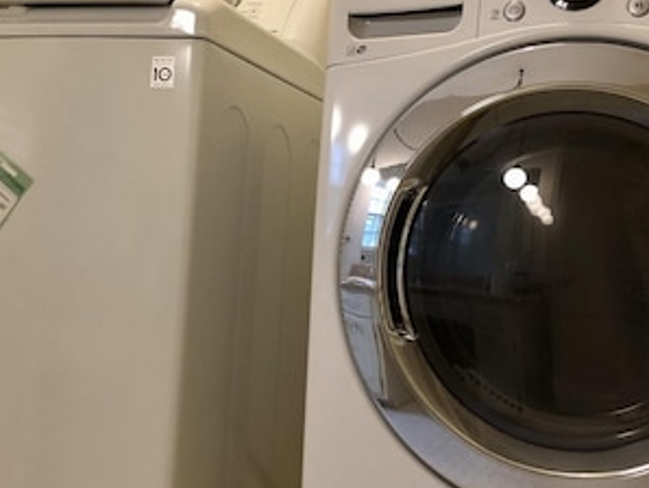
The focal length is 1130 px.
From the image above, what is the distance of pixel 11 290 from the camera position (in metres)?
1.35

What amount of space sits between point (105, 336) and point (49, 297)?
0.09m

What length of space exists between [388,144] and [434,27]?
6.0 inches

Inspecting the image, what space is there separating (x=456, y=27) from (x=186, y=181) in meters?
0.36

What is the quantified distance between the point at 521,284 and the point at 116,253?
46 centimetres

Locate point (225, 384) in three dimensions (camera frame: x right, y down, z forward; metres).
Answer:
(-0.12, 0.17, 1.41)

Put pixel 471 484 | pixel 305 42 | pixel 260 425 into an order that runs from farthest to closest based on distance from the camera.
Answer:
pixel 305 42, pixel 260 425, pixel 471 484

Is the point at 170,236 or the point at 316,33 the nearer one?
the point at 170,236

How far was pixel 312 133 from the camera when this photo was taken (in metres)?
1.68

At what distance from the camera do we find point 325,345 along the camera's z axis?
50.1 inches

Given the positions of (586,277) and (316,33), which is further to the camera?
(316,33)

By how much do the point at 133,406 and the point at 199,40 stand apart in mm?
430

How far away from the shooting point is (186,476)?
132cm

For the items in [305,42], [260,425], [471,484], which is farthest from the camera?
[305,42]

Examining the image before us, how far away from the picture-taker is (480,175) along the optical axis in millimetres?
1263

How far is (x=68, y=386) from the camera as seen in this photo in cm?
132

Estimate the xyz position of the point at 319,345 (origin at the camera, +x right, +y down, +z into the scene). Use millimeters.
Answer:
(-7, 112, 1279)

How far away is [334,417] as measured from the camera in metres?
1.27

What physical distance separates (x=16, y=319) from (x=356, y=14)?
0.54 metres

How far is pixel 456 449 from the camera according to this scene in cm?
121

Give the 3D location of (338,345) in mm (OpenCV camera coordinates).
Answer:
(15, 111, 1267)

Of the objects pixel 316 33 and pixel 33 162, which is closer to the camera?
pixel 33 162

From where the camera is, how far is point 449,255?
1.26 m
